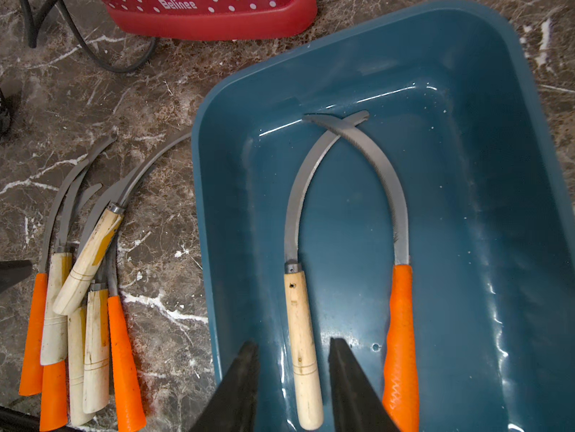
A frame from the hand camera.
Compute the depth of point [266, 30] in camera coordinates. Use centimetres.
Looks like 26 centimetres.
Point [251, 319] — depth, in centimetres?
About 24 centimetres from the camera.
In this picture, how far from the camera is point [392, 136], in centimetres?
23 centimetres.
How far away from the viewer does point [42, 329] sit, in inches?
13 inches, roughly.
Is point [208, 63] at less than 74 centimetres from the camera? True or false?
True
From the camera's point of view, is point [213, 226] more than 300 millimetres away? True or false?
False
